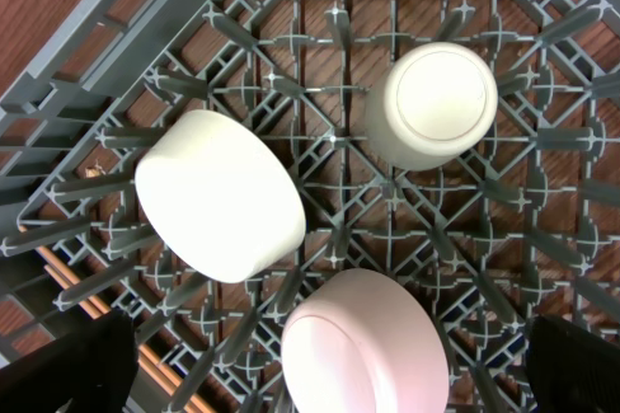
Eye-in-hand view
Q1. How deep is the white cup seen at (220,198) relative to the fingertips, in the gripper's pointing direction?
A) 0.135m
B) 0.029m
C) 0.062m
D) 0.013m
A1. A

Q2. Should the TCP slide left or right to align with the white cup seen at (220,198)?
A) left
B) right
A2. A

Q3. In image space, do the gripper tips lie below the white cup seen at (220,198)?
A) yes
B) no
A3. A

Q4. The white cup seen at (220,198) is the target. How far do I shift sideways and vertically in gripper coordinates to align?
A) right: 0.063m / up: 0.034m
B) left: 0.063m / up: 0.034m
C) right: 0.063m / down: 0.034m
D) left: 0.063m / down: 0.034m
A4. D

